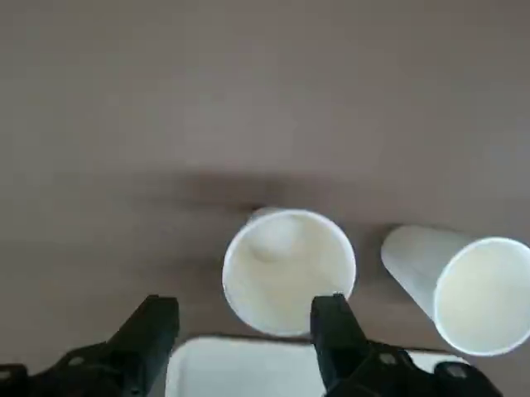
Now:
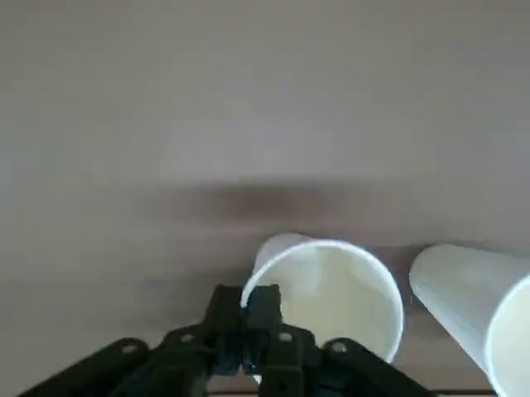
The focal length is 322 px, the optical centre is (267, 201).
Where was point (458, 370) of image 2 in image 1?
[410, 330]
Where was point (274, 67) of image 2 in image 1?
[288, 59]
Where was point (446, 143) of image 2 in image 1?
[423, 141]
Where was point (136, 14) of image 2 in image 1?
out of view
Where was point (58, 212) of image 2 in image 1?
[82, 165]
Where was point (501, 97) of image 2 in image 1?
[470, 108]
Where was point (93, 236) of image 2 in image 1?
[112, 189]
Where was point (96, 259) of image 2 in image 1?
[113, 210]
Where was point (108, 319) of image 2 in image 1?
[118, 264]
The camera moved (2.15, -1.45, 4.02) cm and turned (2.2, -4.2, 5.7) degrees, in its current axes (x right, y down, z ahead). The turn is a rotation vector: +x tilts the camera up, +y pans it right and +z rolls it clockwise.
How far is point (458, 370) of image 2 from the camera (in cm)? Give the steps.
In image 1: (410, 330)
Lens distortion: small
With the camera's turn undone = (410, 330) rotated by (-2.2, 4.2, -5.7) degrees = (455, 333)
Shift in y = 333 - 370 = -37 px
Pixels from centre = 333 - 201 = 132 px
Depth = (focal length * move down - pixels from centre * move ahead) / shift = (322 * (-1.45) - 132 * 4.02) / (-37) = (-466.9 - 530.64) / (-37) = -997.54 / (-37) = 27.0 cm
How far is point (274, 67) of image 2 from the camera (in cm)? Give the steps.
In image 1: (288, 59)
Lens distortion: small
With the camera's turn undone = (288, 59) rotated by (-2.2, 4.2, -5.7) degrees = (298, 70)
Shift in x = 298 - 274 = 24 px
Pixels from centre = 298 - 267 = 31 px
Depth = (focal length * move right - pixels from centre * move ahead) / shift = (322 * 2.15 - 31 * 4.02) / 24 = (692.3 - 124.62) / 24 = 567.68 / 24 = 23.7 cm
